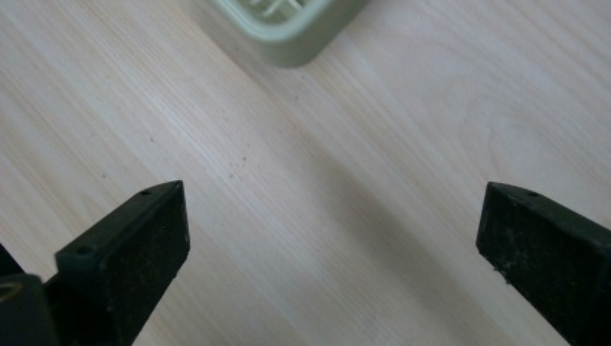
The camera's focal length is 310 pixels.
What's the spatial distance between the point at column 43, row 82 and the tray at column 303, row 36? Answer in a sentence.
The 3D distance between the point at column 43, row 82 and the tray at column 303, row 36 comes to 0.163 metres.
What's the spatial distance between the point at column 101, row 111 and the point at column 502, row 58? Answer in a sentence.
The 3D distance between the point at column 101, row 111 and the point at column 502, row 58 comes to 0.213 metres.
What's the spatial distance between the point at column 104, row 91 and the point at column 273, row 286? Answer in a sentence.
The 3D distance between the point at column 104, row 91 and the point at column 273, row 286 comes to 0.146 metres.
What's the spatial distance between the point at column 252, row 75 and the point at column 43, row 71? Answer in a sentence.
The 3D distance between the point at column 252, row 75 and the point at column 43, row 71 comes to 0.130 metres.
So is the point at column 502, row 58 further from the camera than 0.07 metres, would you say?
yes
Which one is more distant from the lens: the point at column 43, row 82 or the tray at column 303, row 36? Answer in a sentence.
Between the point at column 43, row 82 and the tray at column 303, row 36, the object deeper in the scene is the point at column 43, row 82.
